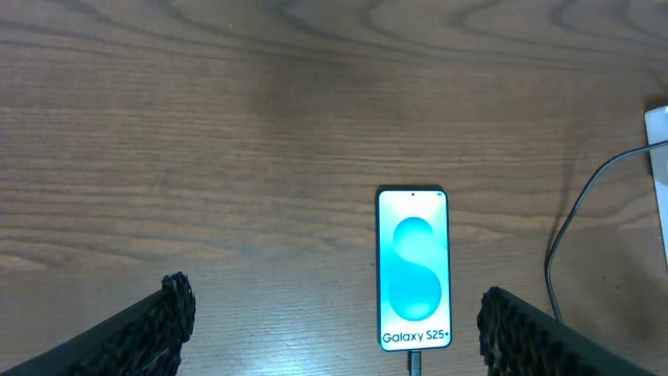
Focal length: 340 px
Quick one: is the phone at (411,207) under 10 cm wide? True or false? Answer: true
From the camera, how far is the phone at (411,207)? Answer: ~0.342 m
